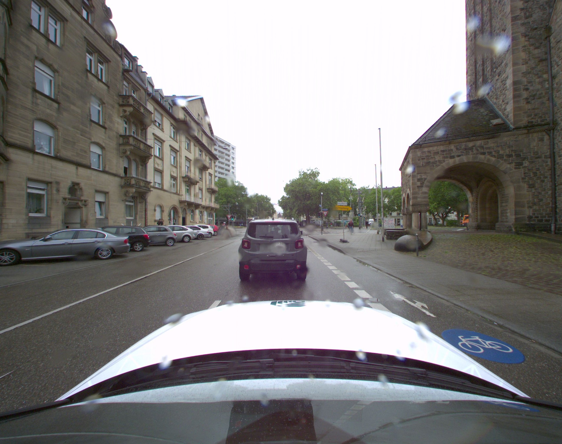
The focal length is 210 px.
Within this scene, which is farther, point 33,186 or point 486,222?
point 486,222

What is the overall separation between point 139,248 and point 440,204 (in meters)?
73.0

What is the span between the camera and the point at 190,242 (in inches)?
740

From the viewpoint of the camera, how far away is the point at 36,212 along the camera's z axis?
41.8 ft

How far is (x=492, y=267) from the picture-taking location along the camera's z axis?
6422mm

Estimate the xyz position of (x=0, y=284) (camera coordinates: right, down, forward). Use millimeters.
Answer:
(-7872, 1749, 5828)

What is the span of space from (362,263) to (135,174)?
2283 cm

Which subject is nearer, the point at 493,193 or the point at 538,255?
the point at 538,255

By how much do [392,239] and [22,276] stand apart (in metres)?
18.4

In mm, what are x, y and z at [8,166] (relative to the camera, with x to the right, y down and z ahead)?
(-14512, -2785, 11021)

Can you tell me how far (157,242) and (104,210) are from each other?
6490mm

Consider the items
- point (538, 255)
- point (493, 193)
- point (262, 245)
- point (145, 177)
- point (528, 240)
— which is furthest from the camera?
point (145, 177)

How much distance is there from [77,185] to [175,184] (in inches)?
555

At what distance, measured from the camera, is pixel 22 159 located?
11629 millimetres

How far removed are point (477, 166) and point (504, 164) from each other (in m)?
2.06

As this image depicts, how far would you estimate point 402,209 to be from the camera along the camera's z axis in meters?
21.0

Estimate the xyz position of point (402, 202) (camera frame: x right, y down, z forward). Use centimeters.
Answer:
(1171, -182, 2096)

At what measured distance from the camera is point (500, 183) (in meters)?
14.3

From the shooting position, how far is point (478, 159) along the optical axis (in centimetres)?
1364

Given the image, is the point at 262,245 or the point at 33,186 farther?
the point at 33,186

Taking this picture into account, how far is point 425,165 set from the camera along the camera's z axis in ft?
48.6

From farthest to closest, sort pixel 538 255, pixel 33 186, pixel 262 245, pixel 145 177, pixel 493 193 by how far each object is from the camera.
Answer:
pixel 145 177 → pixel 493 193 → pixel 33 186 → pixel 538 255 → pixel 262 245

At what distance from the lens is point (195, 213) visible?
35006mm
